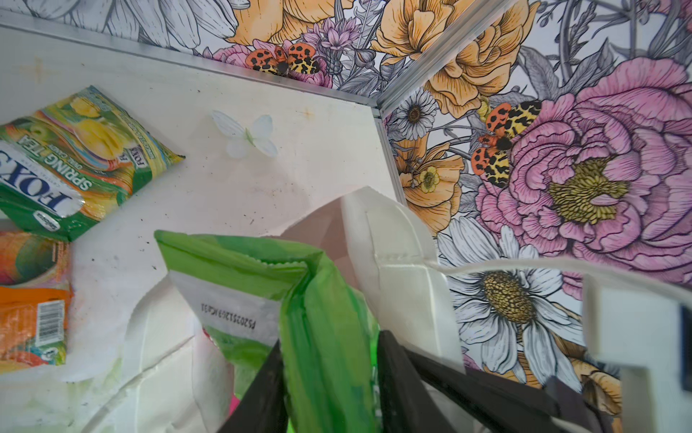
[request] Tell me the distance between the camera and the spot at (113,159). Measure in centimetres. Use a full sentence.
[reply] The camera is separated from the spot at (113,159) by 29.4 cm.
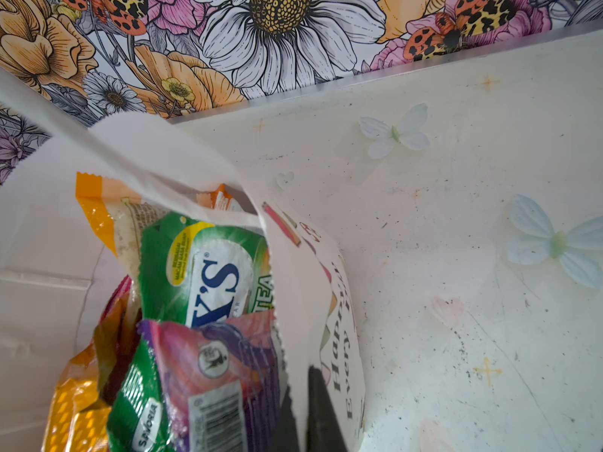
[request] Tell me the distance between the camera and the spot at (180,69). Measure in centimetres. Use a full sentence.
[reply] The camera is separated from the spot at (180,69) by 52.1 cm.
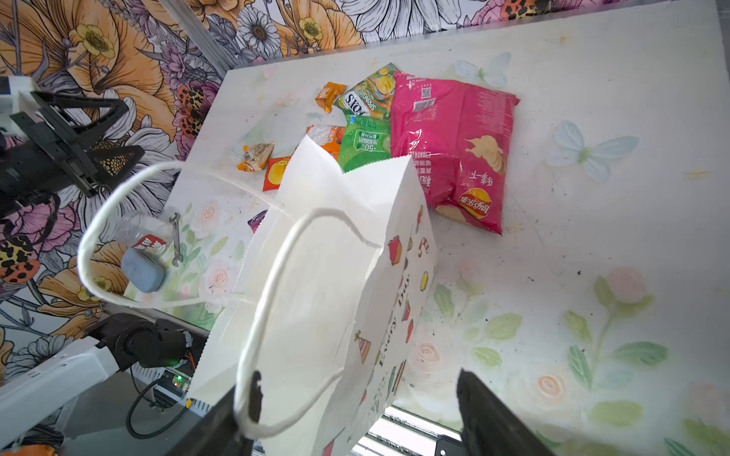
[request] Tell me the distance between the camera and the spot at (425,285). Measure in centimetres. Use a full sentence.
[reply] The camera is separated from the spot at (425,285) by 35.9 cm.
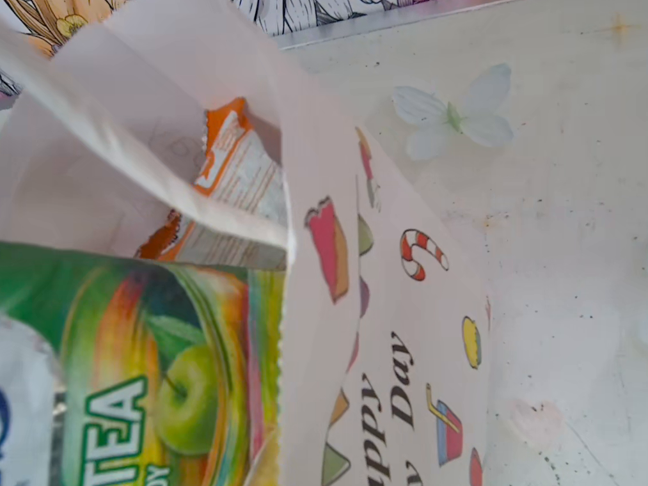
[request] Tell me the distance between the camera and the spot at (438,145). Measure in centimetres. Use a full sentence.
[reply] The camera is separated from the spot at (438,145) by 41.2 cm.
